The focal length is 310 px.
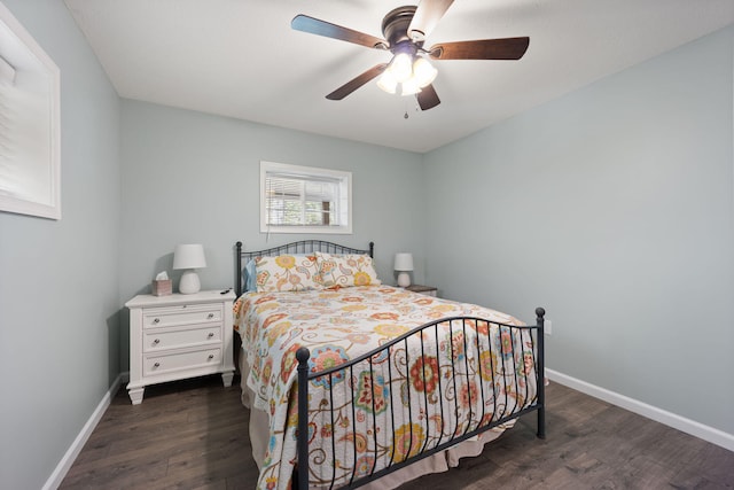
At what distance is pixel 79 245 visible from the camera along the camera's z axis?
6.19ft

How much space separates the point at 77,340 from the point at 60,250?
58 centimetres

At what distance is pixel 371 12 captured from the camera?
1774 mm

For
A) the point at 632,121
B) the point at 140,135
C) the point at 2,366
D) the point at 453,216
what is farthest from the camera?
the point at 453,216

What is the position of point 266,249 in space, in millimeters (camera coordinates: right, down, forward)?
(-1100, 50, 3408)

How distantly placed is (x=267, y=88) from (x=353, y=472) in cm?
275

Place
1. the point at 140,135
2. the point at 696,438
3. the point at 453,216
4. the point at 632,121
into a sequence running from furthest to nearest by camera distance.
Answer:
the point at 453,216, the point at 140,135, the point at 632,121, the point at 696,438

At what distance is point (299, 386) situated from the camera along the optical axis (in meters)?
1.18

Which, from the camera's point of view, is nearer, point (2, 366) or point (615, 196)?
point (2, 366)

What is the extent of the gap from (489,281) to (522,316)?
19.9 inches

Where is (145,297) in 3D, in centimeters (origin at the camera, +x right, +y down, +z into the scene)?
(-186, 44, 260)

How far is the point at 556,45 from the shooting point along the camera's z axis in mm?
2072

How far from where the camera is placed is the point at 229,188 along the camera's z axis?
3219 mm

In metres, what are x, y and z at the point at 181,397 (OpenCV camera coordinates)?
(-1.49, 1.23, 2.50)

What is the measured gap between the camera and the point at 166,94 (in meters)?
2.74

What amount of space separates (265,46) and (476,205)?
8.67 ft

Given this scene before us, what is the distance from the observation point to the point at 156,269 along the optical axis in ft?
9.54

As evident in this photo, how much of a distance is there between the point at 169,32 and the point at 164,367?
2385 millimetres

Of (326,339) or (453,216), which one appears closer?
(326,339)

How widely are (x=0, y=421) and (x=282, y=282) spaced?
1920mm

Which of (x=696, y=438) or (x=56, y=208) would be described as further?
(x=696, y=438)

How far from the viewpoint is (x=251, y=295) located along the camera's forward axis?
109 inches

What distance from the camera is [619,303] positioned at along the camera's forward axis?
2391mm
